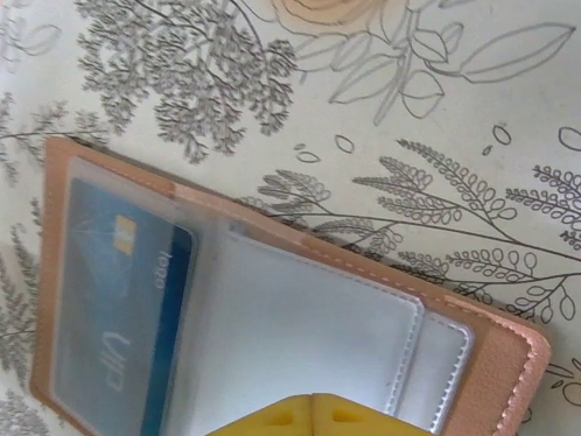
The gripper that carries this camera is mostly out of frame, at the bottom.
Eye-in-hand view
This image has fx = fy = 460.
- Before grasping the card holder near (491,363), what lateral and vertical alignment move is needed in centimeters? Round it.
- 4 cm to the right / 1 cm up.
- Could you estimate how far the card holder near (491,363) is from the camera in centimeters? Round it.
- Approx. 10 cm.
